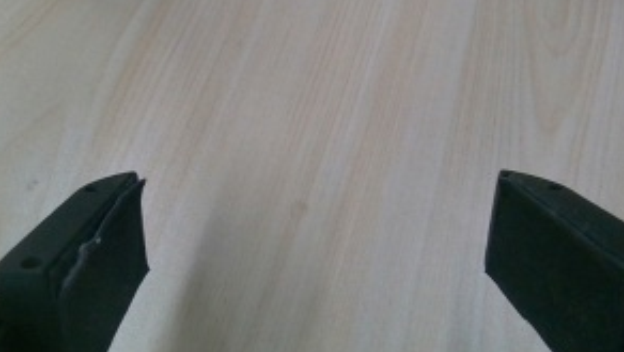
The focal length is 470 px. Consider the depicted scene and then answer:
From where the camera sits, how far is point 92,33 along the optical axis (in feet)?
0.52

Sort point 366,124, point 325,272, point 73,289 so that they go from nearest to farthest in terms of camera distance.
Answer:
point 73,289, point 325,272, point 366,124

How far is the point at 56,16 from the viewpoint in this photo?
0.522 feet

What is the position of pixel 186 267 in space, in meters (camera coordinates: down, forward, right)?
(0.028, 0.139, -0.038)

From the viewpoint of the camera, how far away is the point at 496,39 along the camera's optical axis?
190 mm

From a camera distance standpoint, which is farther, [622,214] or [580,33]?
[580,33]

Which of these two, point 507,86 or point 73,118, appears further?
point 507,86

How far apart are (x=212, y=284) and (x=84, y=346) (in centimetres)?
6.9

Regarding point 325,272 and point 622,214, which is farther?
point 622,214

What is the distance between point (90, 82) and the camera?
15.3 cm

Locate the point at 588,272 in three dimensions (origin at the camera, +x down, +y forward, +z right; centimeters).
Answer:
(1.3, 6.9, 3.9)

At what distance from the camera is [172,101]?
156mm

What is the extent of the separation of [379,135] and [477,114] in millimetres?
40

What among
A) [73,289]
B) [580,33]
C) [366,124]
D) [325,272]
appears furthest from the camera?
[580,33]

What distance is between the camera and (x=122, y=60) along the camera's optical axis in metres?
0.16

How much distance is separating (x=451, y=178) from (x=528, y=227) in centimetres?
9.1

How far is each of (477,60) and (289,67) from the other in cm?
7.4

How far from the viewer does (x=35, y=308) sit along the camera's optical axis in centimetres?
6.2

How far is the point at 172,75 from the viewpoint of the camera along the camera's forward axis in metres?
0.16

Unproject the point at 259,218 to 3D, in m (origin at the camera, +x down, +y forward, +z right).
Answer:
(0.014, 0.148, -0.017)

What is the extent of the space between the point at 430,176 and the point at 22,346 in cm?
13.2

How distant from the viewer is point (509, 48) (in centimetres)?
19.0

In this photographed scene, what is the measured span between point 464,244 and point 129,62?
130 mm
